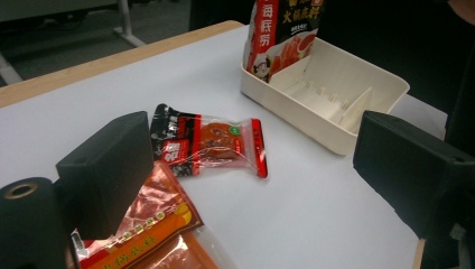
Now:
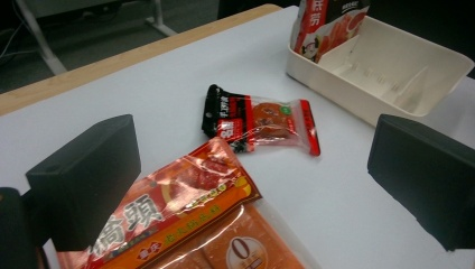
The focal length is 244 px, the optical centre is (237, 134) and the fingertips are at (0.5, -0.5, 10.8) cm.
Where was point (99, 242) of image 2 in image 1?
out of view
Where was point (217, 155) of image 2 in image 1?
[158, 180]
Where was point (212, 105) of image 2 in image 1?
[159, 126]
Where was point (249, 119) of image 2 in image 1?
[196, 140]
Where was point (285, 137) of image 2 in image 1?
[232, 159]
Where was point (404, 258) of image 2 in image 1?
out of view
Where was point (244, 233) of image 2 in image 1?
[177, 268]
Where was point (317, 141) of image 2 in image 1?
[265, 163]
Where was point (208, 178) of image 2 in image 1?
[146, 206]
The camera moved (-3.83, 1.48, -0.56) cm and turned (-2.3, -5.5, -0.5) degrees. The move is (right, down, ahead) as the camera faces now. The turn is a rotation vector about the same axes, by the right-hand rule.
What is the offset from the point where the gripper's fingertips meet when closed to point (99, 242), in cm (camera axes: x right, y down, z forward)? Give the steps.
Same point in image 1: out of view, so can't triangulate
Depth ≈ 21.5 cm
Right of the camera ≈ -12.3 cm
Down from the camera ≈ 9.6 cm
Offset = (right, down, depth) - fingertips = (-12.3, 9.6, 21.5) - (0.5, -0.5, 10.8) = (-12.8, 10.1, 10.7) cm
Between the fingers? no
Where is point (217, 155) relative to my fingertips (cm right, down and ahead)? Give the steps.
Same point in image 1: (158, 180)
Lens distortion: small
Without the rotation = (158, 180) rotated by (2.3, 5.5, 0.5) degrees = (183, 168)
Disparity in x = 183 - 217 = -34 px
Pixels from centre = 183 - 237 = -54 px
Depth = (focal length · move right - pixels from centre · move ahead) / disparity = (244 · (-3.83) - (-54) · (-0.56)) / (-34) = (-934.52 - 30.24) / (-34) = -964.76 / (-34) = 28.4 cm
Right of the camera = (x - centre x) · depth / focal length = (217 - 237) · 28.4 / 244 = -2.3 cm
Down from the camera = (y - centre y) · depth / focal length = (155 - 134) · 28.4 / 244 = 2.4 cm
Offset = (right, down, depth) - fingertips = (-2.3, 2.4, 28.4) - (0.5, -0.5, 10.8) = (-2.8, 2.9, 17.6) cm
Between the fingers? no
